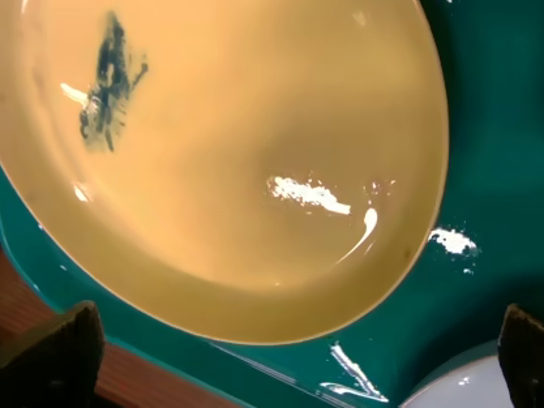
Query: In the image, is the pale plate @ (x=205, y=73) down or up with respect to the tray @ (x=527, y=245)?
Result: up
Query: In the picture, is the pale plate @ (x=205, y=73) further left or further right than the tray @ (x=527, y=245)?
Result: left
